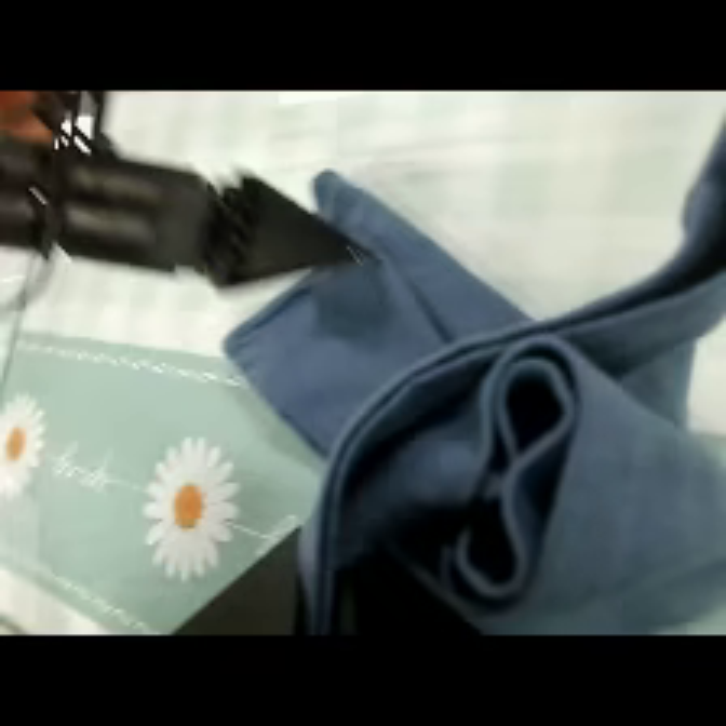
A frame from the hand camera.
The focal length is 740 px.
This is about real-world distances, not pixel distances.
### Calculate the distance from the point at 306,199 to the point at 429,173.
12 cm

### What distance is the point at 429,173 from the camera at?
53 cm

### How far from the camera would you say the point at 238,510 is?
59 cm

### Given the point at 542,251 and the point at 364,160, return the one farther from the camera.
the point at 364,160

### Quick one: depth of the point at 306,199?
61 cm

### Check: the point at 539,150 nearer than 100 cm to camera? (Y/N)
Y

### Depth estimate for the point at 562,218, please.
46 cm

